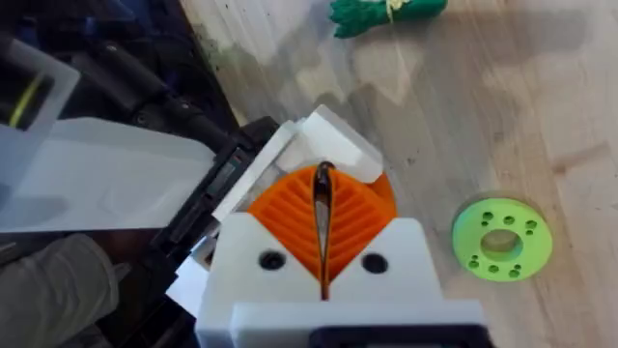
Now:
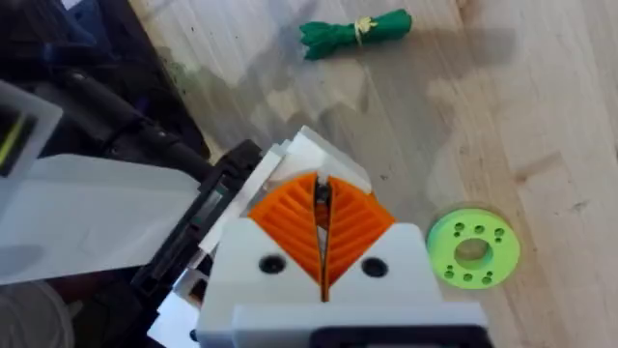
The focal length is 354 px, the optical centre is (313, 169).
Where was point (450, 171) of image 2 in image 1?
[482, 158]
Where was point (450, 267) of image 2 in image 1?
[475, 257]
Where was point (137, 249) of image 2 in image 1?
[155, 212]
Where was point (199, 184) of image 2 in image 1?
[215, 155]
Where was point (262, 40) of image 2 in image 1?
[293, 17]
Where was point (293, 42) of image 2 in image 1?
[324, 19]
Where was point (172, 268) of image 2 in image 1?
[189, 233]
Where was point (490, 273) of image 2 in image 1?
[518, 266]
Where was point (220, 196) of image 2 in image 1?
[233, 168]
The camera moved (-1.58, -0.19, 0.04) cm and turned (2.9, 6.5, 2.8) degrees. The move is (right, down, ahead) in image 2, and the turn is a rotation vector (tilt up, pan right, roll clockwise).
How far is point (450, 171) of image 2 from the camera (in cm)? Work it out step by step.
Same point in image 1: (482, 158)
Lens distortion: small
Without the rotation = (482, 158) rotated by (-2.9, -6.5, -2.8) degrees = (435, 169)
Shift in x = 435 - 450 = -15 px
Pixels from centre = 435 - 313 = 122 px
Depth = (focal length · move right - pixels from centre · move ahead) / shift = (354 · (-1.58) - 122 · 0.04) / (-15) = (-559.32 - 4.88) / (-15) = -564.2 / (-15) = 37.6 cm
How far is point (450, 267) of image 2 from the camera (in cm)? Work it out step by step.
Same point in image 1: (475, 257)
Lens distortion: small
Without the rotation = (475, 257) rotated by (-2.9, -6.5, -2.8) degrees = (435, 265)
Shift in x = 435 - 450 = -15 px
Pixels from centre = 435 - 313 = 122 px
Depth = (focal length · move right - pixels from centre · move ahead) / shift = (354 · (-1.58) - 122 · 0.04) / (-15) = (-559.32 - 4.88) / (-15) = -564.2 / (-15) = 37.6 cm
